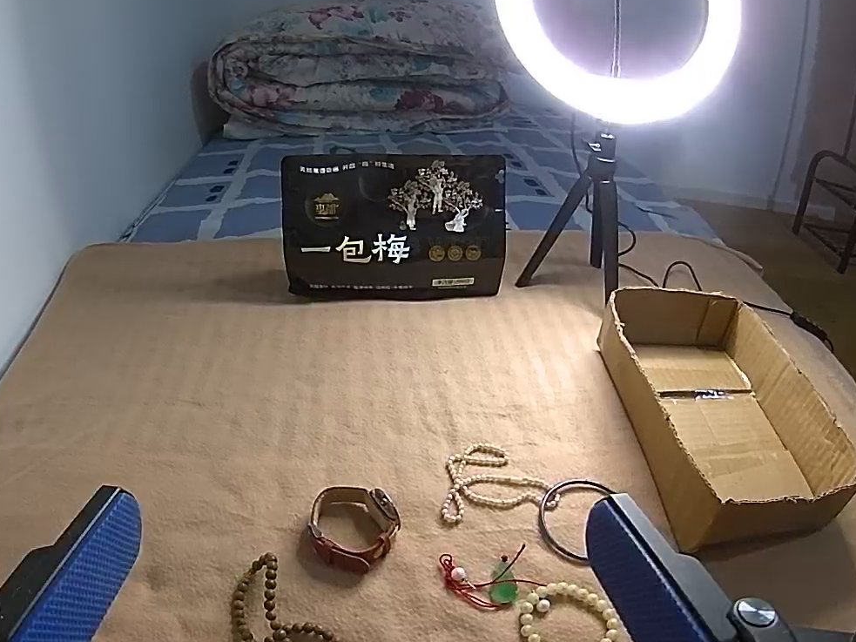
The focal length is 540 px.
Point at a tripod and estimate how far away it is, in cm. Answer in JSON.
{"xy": [600, 175], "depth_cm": 50.6}
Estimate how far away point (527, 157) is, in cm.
107.1
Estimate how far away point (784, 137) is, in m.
1.584
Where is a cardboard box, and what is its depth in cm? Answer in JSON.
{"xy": [745, 450], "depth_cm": 36.5}
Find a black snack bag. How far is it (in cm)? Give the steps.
Pixel: (387, 226)
Edge pixels: (282, 226), (504, 226)
Span in pixels = 504 - 282 = 222 px
Physical span ≈ 23.3 cm
Distance = focal length · physical span / span in pixels = 540 · 23.3 / 222 = 56.7 cm
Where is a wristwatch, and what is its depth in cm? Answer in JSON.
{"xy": [339, 556], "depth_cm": 31.5}
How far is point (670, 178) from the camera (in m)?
1.757
